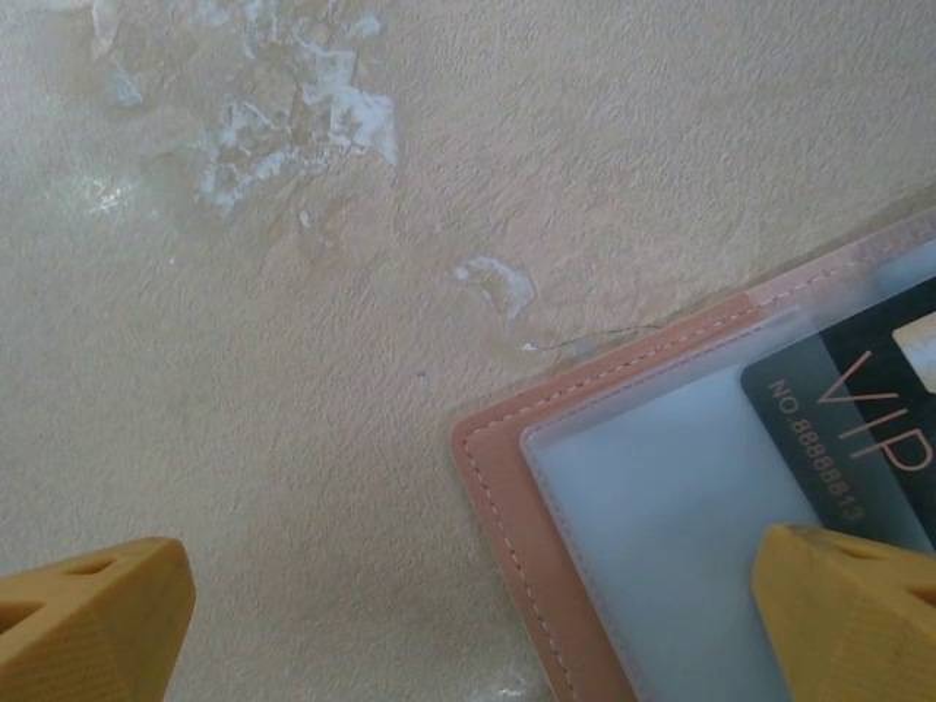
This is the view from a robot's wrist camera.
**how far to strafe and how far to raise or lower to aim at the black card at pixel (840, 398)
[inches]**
2.3 inches right and 1.0 inches up.

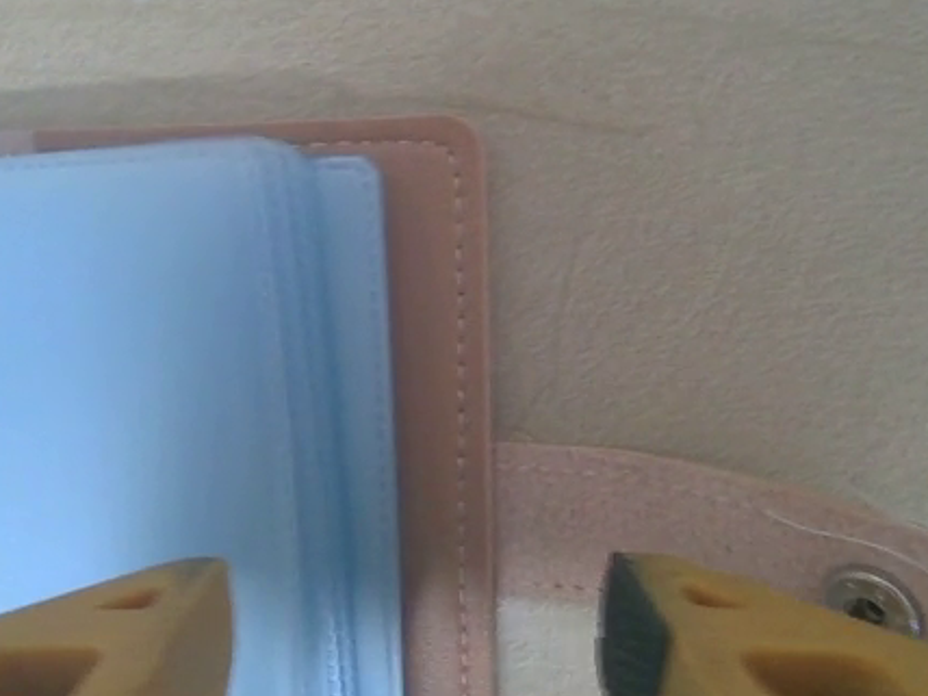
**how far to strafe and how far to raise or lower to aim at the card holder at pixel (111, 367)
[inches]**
1.5 inches left and 0.7 inches up.

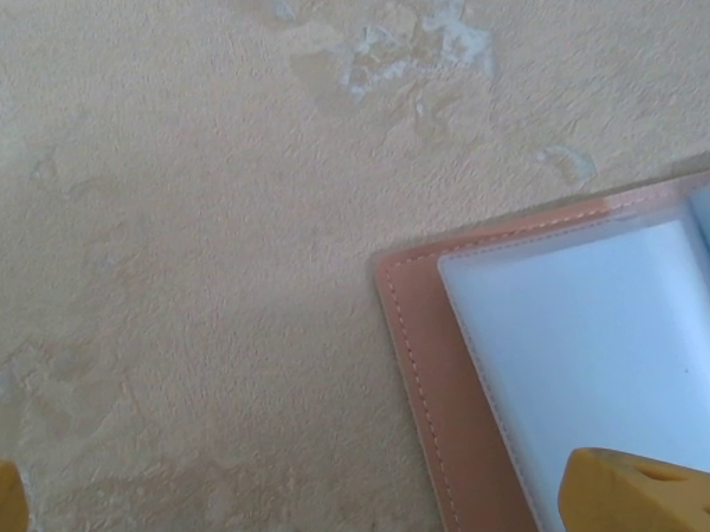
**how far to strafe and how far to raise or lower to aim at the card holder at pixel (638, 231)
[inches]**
3.3 inches right and 1.0 inches up.

